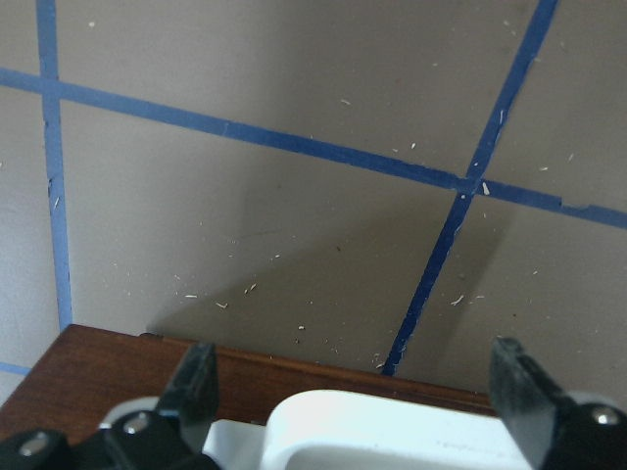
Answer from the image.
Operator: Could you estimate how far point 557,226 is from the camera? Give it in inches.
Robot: 10.7
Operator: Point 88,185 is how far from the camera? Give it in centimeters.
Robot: 27.8
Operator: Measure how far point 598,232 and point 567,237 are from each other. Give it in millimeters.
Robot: 17
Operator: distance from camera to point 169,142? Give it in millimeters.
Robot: 260
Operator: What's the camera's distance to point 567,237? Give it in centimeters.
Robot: 27.4
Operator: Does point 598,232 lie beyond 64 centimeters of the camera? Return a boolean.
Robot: false
